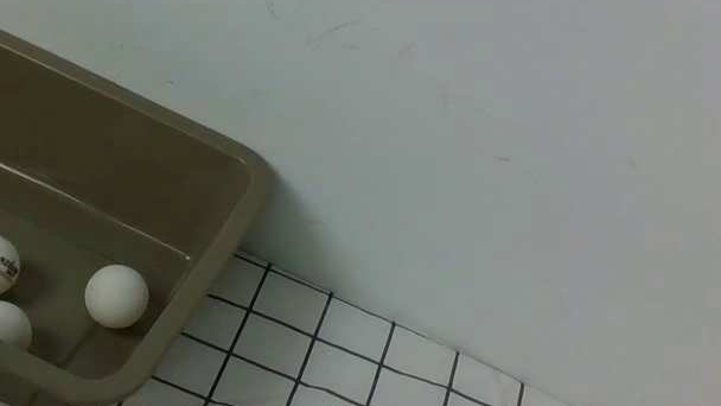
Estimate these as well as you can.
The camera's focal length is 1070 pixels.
The distance between the camera and the surface at (141, 252) comes out to 733 millimetres.
The distance between the camera and the surface at (284, 43) comes out to 643 millimetres.
Measured from the camera, the surface at (93, 297) is 661 millimetres away.
Out of the surface at (7, 318) and the surface at (344, 338), the one further from the camera is the surface at (344, 338).
The estimated depth of the surface at (426, 158) from the camera is 662 millimetres.
The surface at (512, 401) sits 740 millimetres from the camera.
The distance of the surface at (141, 252) from the surface at (512, 401) is about 273 millimetres.
